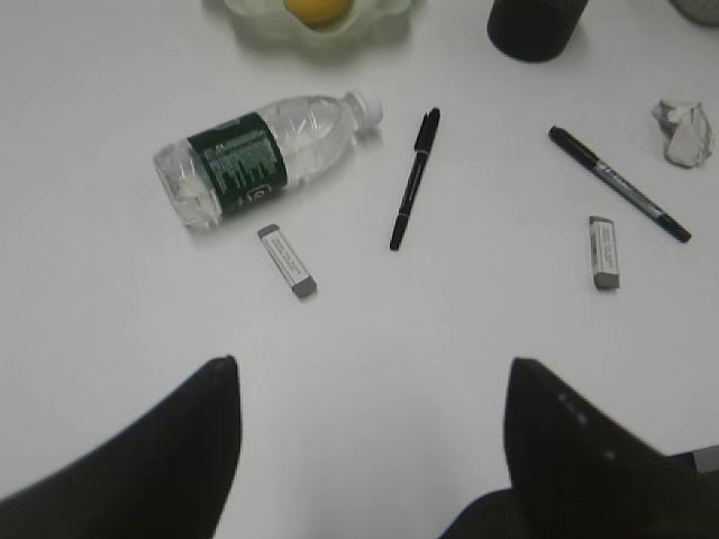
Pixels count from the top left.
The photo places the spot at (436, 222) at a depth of 42.9 centimetres.
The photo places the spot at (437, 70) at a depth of 50.4 centimetres.
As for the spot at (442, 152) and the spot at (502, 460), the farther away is the spot at (442, 152).
